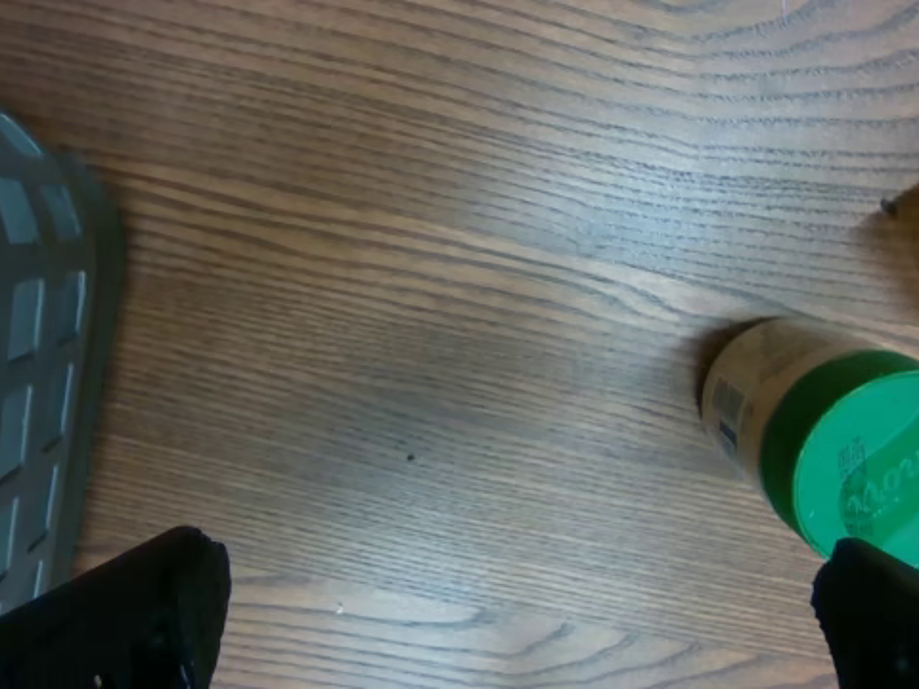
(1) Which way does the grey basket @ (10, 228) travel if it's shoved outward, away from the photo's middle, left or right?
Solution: Left
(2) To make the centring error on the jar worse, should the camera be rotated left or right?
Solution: Left
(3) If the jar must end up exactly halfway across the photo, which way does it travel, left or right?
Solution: Left
